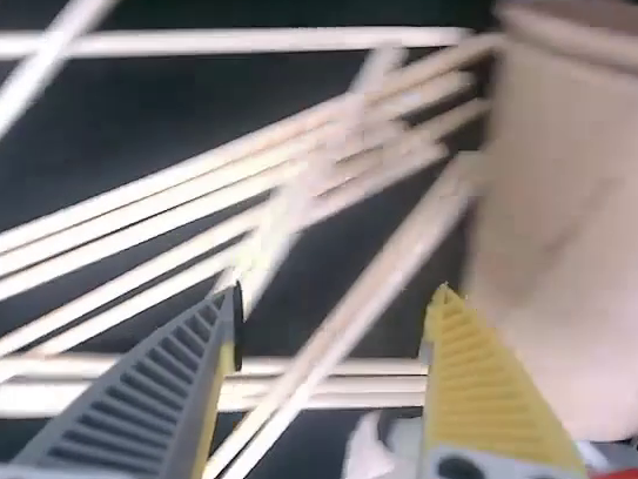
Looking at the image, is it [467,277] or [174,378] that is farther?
[467,277]

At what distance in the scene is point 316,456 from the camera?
0.201 m

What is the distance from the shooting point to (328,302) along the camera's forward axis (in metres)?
0.181

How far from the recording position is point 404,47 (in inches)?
6.11

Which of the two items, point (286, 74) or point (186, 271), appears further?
point (186, 271)

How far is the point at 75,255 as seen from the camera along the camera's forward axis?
17.6cm

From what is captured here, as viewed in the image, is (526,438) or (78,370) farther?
(78,370)

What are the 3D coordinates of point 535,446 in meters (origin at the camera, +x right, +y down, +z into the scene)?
(0.033, 0.031, 0.084)

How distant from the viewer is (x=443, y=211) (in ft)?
0.564

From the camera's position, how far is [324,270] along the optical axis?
178mm

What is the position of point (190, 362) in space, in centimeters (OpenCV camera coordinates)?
(-2.5, 2.4, 10.3)

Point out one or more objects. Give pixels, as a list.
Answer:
- fallen paper cup (572, 198)

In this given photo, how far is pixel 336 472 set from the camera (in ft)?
0.671

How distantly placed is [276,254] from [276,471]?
8.7cm

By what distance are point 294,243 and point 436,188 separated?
0.048 meters

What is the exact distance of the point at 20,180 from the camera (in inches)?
6.65

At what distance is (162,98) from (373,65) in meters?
0.064

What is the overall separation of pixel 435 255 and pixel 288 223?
49 mm
